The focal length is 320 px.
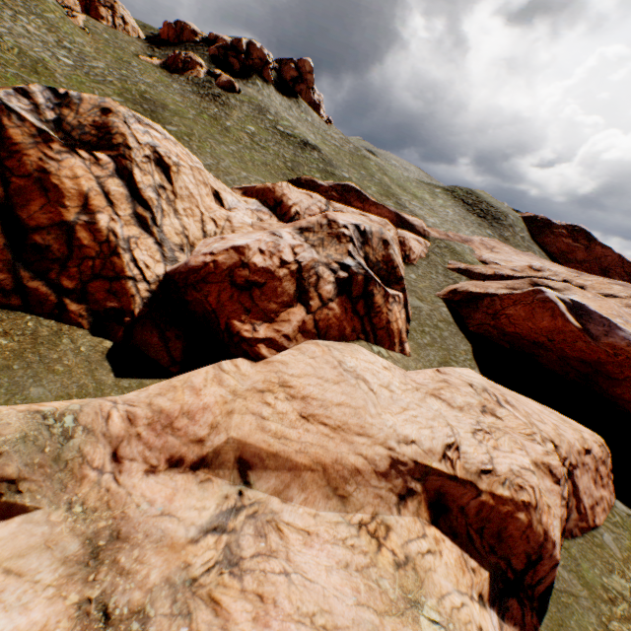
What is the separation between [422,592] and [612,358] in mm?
22483

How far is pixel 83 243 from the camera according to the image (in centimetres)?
1339

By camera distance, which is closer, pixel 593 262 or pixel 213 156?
pixel 213 156

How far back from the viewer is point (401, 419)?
12727 mm

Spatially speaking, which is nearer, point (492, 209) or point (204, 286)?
point (204, 286)

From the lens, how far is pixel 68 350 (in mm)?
12102

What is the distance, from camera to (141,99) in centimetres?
3575

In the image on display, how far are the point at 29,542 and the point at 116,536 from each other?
1.91 metres

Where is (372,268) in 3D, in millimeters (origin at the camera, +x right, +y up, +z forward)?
(3625, 2994, 20172)

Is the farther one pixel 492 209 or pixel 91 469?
pixel 492 209

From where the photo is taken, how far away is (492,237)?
52.5m

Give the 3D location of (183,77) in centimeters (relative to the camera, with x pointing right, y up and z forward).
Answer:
(-1986, 3592, 4759)

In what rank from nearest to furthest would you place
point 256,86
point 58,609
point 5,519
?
point 58,609 < point 5,519 < point 256,86

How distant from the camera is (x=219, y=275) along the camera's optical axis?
13.9 meters

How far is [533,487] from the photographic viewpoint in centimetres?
1112

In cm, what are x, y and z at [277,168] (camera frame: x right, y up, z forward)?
(-471, 1831, 3919)

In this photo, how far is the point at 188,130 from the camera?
3353cm

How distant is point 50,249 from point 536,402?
26.9 meters

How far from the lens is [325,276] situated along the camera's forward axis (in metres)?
16.5

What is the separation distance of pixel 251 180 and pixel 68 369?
2599cm

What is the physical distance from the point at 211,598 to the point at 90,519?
4.09 metres

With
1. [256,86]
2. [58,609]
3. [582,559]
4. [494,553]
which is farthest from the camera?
[256,86]

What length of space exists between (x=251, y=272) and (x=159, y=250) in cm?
508
